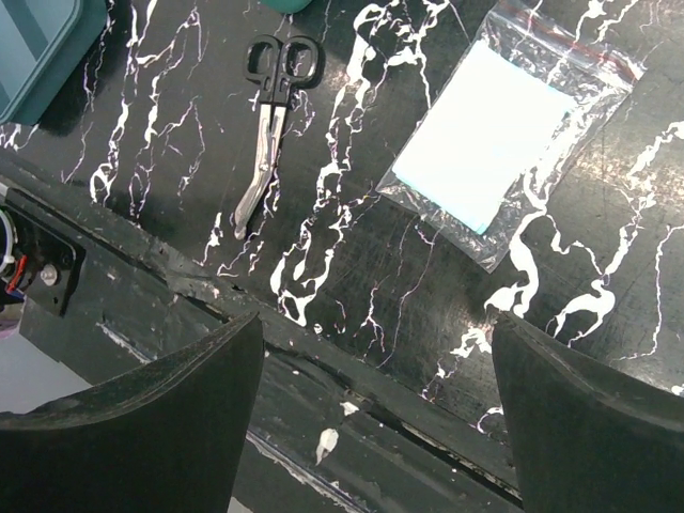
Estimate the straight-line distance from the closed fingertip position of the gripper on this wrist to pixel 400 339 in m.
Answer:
0.152

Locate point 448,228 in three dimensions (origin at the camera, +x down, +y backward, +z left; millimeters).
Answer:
(-17, -276, -65)

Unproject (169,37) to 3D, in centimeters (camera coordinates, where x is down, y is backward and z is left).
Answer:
(-17.2, -37.7, 13.5)

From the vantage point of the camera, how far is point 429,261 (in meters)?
0.284

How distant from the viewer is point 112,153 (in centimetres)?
41.1

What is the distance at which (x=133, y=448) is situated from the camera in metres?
0.074

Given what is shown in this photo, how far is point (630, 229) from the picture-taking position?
0.232 meters

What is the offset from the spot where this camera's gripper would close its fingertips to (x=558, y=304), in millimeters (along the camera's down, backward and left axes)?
(6, -101, -110)

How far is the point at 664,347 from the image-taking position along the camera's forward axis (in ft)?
0.742

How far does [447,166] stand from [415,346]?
113mm

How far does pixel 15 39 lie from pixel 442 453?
0.525m

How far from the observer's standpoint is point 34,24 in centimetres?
44.8

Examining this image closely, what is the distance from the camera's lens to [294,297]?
330mm

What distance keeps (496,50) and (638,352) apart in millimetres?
184

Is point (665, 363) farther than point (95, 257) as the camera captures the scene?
No

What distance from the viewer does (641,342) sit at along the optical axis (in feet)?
0.758

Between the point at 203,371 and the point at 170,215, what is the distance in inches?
12.04

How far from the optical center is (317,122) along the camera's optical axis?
318 mm

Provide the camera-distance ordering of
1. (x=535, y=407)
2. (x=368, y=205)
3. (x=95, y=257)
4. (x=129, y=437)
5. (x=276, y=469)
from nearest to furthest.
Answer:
(x=129, y=437)
(x=535, y=407)
(x=368, y=205)
(x=276, y=469)
(x=95, y=257)

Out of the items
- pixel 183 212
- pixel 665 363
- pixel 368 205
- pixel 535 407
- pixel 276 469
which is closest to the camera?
pixel 535 407

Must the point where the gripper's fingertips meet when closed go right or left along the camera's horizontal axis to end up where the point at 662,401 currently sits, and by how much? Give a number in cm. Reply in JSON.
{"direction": "right", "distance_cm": 4.3}

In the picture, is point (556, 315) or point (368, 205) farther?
point (368, 205)

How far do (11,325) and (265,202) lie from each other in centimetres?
32.6

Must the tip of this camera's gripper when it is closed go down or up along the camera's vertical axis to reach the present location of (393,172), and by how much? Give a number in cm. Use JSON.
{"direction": "up", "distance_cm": 7.3}

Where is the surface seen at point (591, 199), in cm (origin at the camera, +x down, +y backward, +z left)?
(-3.1, -24.0, -13.6)

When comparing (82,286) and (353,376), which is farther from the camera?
(82,286)

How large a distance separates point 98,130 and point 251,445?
0.294m
